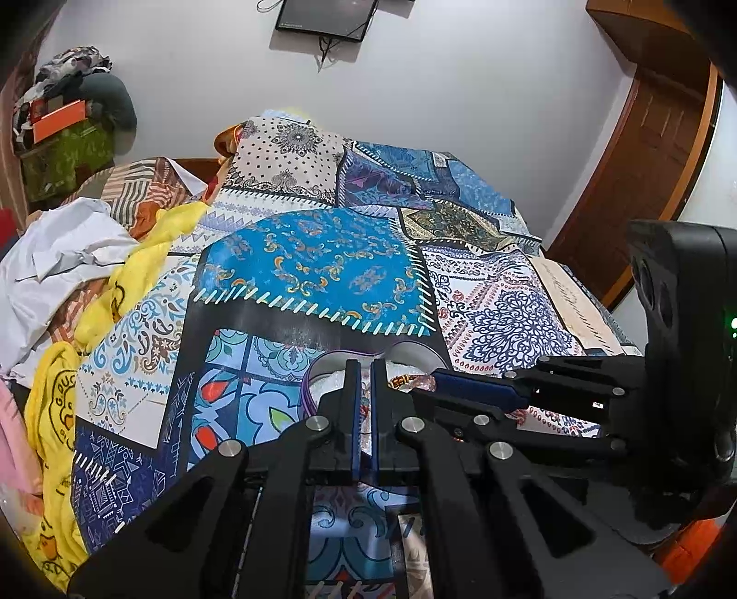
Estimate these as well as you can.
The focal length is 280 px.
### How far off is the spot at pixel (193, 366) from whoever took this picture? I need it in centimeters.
16.7 cm

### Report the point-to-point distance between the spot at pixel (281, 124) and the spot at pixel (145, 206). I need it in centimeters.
45.2 cm

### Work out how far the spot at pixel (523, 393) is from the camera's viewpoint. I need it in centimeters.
12.4 cm

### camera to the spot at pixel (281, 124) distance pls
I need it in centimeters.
49.0 cm

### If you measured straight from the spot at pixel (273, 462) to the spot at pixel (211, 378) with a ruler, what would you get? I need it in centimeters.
12.5 cm

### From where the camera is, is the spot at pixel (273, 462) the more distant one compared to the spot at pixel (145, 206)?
nope

